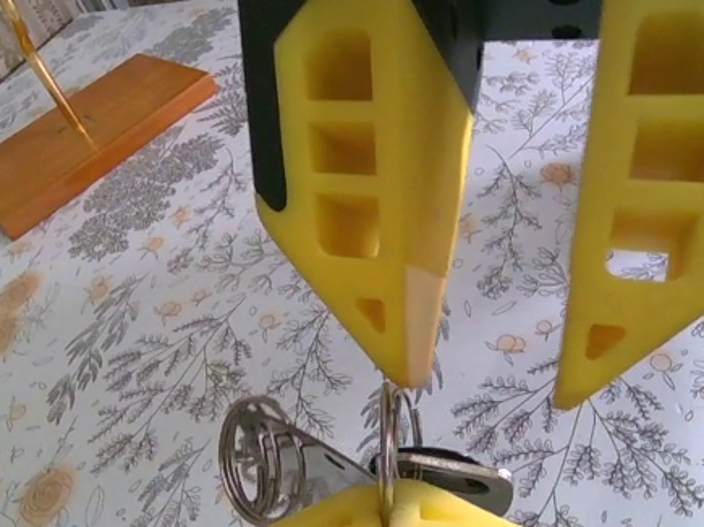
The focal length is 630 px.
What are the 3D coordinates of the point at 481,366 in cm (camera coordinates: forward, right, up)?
(29.7, 6.2, -4.9)

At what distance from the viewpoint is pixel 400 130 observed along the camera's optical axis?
0.302ft

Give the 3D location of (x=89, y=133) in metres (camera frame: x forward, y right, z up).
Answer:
(0.534, -0.217, 0.108)

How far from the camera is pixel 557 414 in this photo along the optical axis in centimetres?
26.9

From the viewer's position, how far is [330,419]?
29.9 cm

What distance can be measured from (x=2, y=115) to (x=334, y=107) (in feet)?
2.176

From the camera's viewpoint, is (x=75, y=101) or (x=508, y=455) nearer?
(x=508, y=455)

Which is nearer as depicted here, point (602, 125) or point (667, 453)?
point (602, 125)

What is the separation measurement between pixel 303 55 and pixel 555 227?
10.97 inches

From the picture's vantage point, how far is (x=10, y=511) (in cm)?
30.9

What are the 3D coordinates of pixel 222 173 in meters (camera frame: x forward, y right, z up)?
(0.470, -0.095, 0.066)

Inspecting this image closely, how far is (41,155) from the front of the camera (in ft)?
1.727

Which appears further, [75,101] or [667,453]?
[75,101]

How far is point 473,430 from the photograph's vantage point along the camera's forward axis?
0.275 meters

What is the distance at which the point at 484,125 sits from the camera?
1.411 ft

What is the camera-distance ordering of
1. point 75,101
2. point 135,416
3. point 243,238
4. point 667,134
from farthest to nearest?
point 75,101 > point 243,238 > point 135,416 > point 667,134

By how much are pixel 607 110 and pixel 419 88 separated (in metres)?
0.030

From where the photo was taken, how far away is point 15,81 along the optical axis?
0.704 metres

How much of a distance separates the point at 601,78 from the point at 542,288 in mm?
251

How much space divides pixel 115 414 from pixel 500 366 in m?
0.202

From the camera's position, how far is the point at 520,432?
10.58 inches

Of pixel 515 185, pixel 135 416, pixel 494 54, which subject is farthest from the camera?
pixel 494 54

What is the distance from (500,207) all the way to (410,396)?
0.135m
